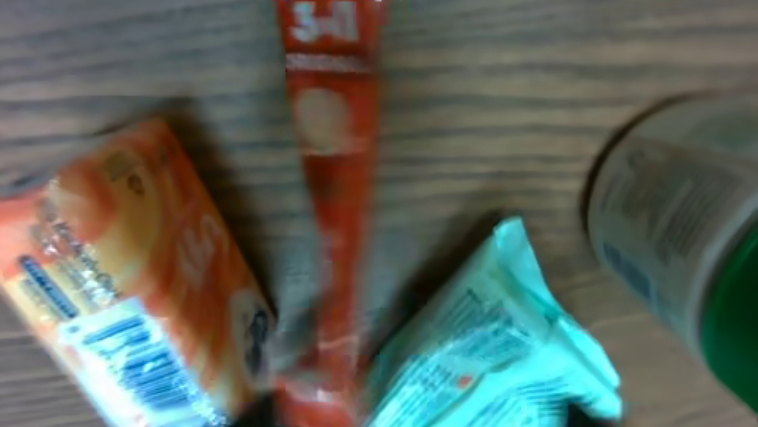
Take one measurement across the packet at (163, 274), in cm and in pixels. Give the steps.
Physical size ≈ 4.9 cm
Edges: (50, 351), (227, 232)
Size in pixels = √((227 - 50)² + (351 - 232)²) = 213 px
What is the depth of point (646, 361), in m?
0.198
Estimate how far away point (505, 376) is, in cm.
15.1
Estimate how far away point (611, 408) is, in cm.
16.0
